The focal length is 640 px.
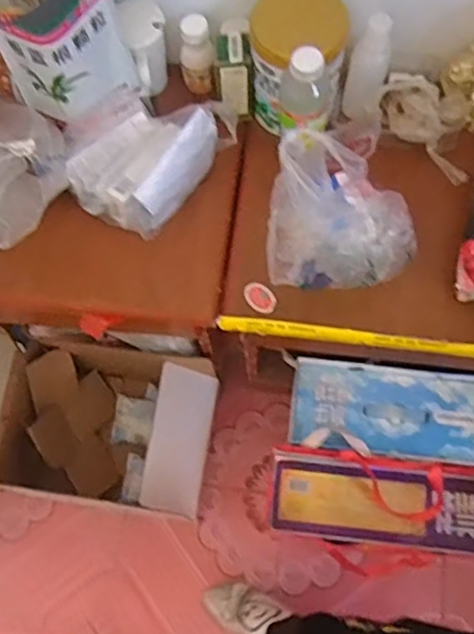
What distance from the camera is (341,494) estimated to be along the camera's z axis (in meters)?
1.094

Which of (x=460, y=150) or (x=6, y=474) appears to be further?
(x=6, y=474)

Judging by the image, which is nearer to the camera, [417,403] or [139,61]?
[139,61]

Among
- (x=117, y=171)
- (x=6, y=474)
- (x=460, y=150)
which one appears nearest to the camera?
(x=117, y=171)

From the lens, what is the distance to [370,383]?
108.0cm

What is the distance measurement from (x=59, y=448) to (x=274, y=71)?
2.561ft

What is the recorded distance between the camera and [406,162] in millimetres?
926

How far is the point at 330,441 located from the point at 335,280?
347 millimetres

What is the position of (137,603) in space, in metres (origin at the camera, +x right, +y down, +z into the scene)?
(-0.190, 0.549, 1.227)

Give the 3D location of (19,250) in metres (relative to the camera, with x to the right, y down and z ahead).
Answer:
(-0.321, -0.098, 0.941)

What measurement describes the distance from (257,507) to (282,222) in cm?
70.2

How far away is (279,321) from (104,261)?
0.273 m

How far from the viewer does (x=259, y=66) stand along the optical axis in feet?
2.897

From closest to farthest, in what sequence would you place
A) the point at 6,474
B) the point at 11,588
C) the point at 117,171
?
the point at 117,171, the point at 6,474, the point at 11,588

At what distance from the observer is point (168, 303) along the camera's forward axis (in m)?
0.938

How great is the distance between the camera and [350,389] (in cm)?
108.1

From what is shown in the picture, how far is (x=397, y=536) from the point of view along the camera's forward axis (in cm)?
106.6

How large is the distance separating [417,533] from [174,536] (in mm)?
476

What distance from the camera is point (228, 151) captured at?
0.984 m

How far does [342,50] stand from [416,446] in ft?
2.015

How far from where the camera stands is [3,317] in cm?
98.4

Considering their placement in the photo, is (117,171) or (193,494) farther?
(193,494)

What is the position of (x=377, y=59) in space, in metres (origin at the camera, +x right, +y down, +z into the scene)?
(0.193, -0.354, 0.891)
